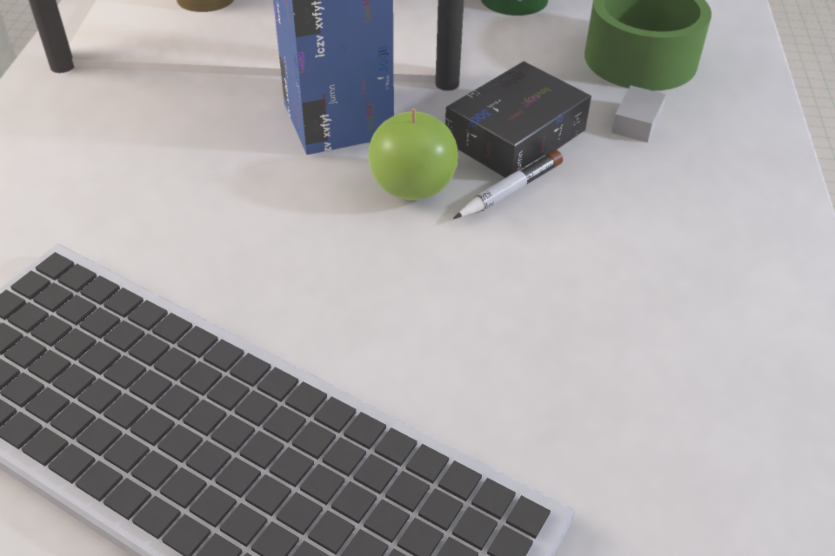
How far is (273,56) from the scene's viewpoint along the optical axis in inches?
29.09

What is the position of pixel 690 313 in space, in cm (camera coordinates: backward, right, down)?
(-55.7, 16.7, 2.2)

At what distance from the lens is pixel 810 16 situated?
2417 mm

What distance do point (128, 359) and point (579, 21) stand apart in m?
0.502

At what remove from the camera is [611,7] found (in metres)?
0.754

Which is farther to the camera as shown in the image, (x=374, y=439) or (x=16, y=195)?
(x=16, y=195)

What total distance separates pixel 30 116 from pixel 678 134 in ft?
1.606

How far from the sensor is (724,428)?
49.7 centimetres

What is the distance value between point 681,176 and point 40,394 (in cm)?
44.4

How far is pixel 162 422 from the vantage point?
474 mm

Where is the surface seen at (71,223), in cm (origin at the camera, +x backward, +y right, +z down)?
(-60.6, -23.0, -3.6)

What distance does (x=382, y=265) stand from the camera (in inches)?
22.93

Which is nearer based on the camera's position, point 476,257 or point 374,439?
point 374,439

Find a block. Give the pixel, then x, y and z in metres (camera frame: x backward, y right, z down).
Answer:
[638, 114], at (-0.673, 0.164, -0.121)

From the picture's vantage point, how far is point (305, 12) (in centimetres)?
58.2

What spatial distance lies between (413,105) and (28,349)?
0.340 meters

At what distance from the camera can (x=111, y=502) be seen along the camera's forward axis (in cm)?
44.1
